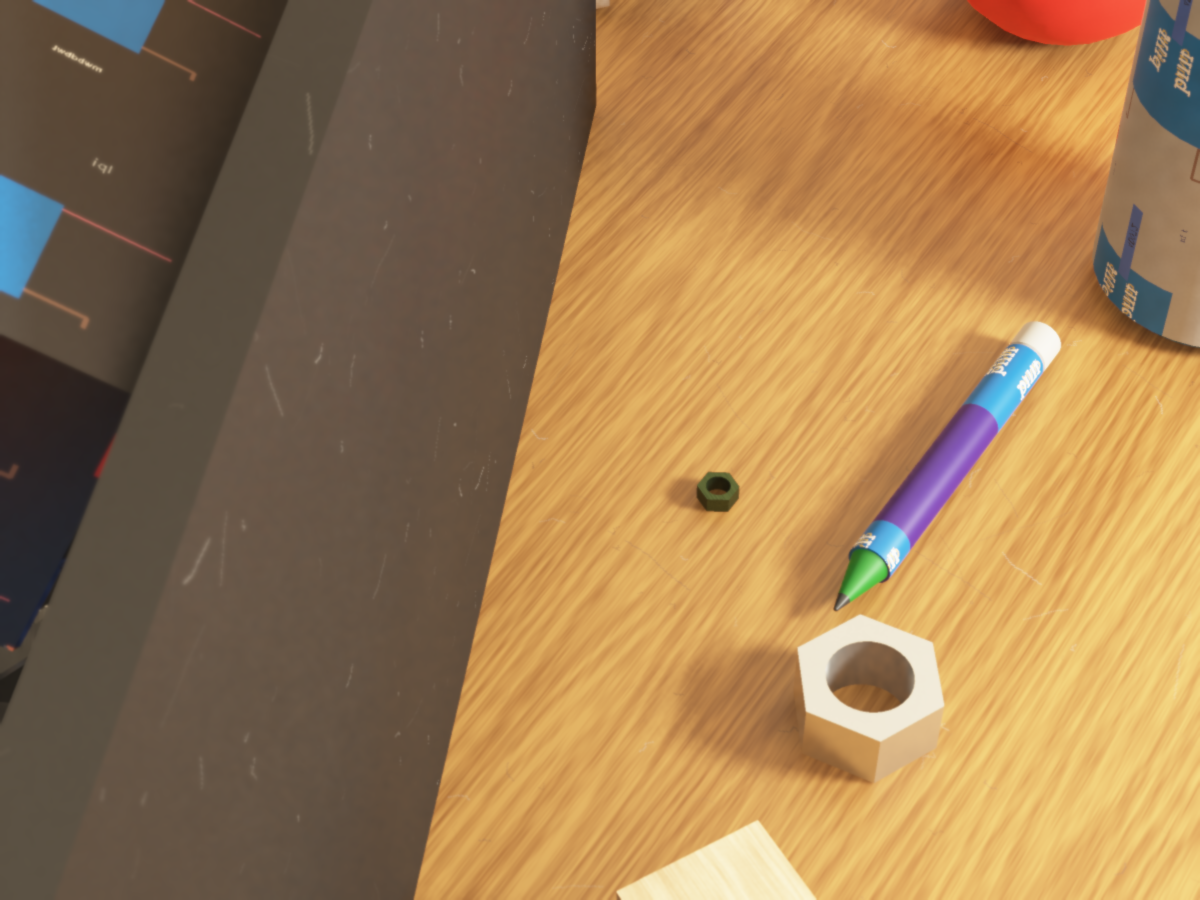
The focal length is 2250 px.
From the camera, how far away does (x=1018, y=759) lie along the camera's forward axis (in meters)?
0.532

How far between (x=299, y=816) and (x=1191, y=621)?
0.270m

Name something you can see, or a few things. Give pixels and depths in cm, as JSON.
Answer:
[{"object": "nut", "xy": [720, 484], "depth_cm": 58.8}]

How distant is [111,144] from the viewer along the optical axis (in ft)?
1.199

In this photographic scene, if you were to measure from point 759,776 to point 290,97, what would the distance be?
237mm

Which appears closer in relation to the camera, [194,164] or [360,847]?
[194,164]

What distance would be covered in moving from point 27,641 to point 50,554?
12.7cm

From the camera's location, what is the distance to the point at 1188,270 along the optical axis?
600 mm

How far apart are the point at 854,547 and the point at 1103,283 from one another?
4.93 inches

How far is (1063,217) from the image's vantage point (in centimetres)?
66.3

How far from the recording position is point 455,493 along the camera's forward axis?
1.655 feet

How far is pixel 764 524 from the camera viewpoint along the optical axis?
0.582 meters

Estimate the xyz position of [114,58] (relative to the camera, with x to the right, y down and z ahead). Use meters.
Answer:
(-0.083, -0.067, 0.384)

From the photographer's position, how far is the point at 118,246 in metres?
0.347

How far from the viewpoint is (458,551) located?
518 mm

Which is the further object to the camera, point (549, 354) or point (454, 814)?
point (549, 354)

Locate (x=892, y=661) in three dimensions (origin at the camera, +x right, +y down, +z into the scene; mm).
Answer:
(70, 50, 536)
